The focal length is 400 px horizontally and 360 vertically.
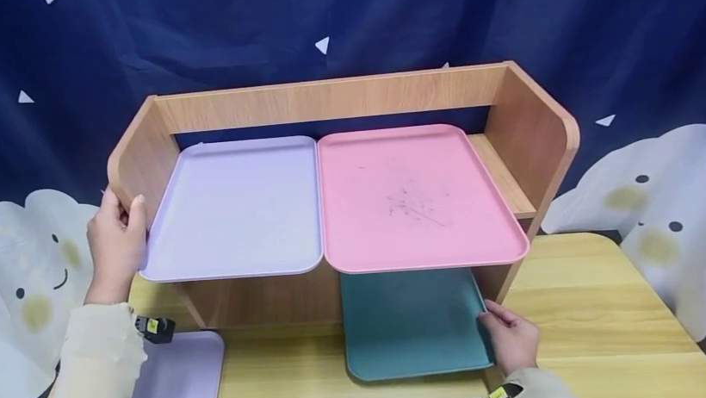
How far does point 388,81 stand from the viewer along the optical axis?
573mm

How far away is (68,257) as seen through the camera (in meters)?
0.65

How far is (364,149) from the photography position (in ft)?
2.06

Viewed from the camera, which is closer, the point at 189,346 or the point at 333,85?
the point at 333,85

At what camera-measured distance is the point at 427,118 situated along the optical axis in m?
0.64

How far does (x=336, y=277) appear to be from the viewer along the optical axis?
0.72 metres

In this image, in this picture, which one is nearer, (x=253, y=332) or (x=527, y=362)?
(x=527, y=362)

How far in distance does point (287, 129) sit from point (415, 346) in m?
0.42

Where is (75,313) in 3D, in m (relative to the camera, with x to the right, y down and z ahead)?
(-0.271, 0.124, 0.358)

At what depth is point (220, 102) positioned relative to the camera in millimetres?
563

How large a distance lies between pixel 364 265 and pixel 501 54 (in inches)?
14.78

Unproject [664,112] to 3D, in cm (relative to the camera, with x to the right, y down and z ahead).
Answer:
(45.7, -13.9, 67.5)

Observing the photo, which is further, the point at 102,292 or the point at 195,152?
the point at 195,152

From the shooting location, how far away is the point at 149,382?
58.1cm

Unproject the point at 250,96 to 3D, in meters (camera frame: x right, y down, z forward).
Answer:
(-0.143, -0.159, 0.565)

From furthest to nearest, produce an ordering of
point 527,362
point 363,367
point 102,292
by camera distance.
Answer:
point 363,367, point 527,362, point 102,292

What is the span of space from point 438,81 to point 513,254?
279mm

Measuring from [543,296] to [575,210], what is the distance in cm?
19.9

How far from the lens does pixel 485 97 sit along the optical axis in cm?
60.5

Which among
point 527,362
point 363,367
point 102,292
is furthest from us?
point 363,367

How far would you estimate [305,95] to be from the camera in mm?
574

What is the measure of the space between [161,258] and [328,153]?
296 millimetres

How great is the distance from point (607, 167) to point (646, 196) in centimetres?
11.8
